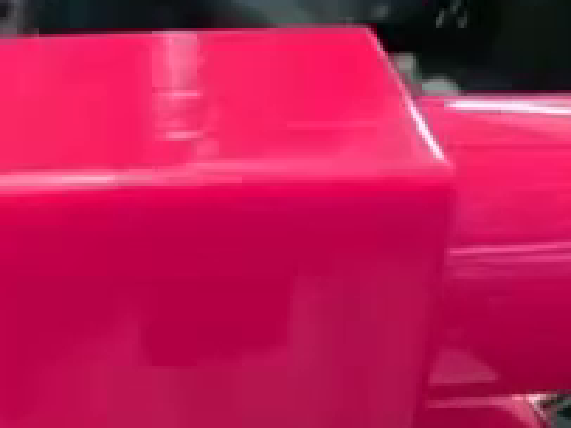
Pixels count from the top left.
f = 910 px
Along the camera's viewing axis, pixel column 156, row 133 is 6.7 centimetres out.
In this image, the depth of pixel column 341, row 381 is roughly 6.9 centimetres.
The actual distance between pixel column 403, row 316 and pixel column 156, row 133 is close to 2.2 centimetres.
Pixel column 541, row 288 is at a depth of 7.6 centimetres.
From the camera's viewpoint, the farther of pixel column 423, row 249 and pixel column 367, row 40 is pixel column 367, row 40.
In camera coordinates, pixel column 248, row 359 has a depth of 6.7 centimetres.
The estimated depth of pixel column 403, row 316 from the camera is 6.7 centimetres.
